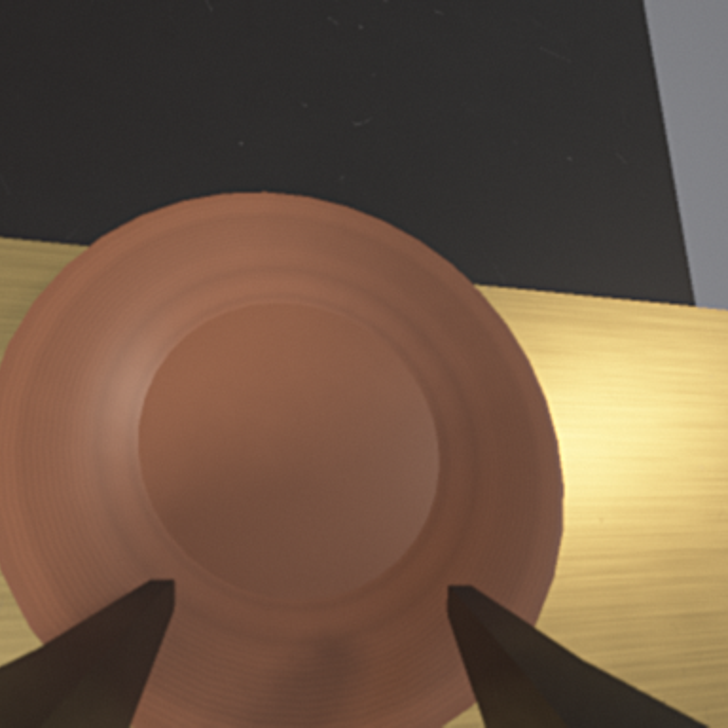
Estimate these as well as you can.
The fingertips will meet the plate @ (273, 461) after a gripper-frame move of 1.1 centimeters left, 2.5 centimeters up and 3.4 centimeters forward.
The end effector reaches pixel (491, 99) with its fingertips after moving 9.1 centimeters right, 18.3 centimeters up and 16.3 centimeters forward.
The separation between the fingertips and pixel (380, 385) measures 7.6 centimeters.
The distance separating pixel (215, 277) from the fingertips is 10.3 centimeters.
